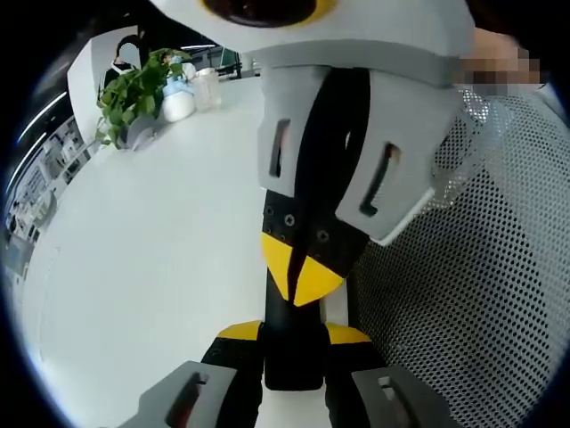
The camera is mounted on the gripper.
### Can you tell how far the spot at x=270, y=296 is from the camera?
14 cm.

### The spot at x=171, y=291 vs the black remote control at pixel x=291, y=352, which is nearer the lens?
The black remote control at pixel x=291, y=352.

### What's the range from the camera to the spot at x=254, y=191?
23 cm.

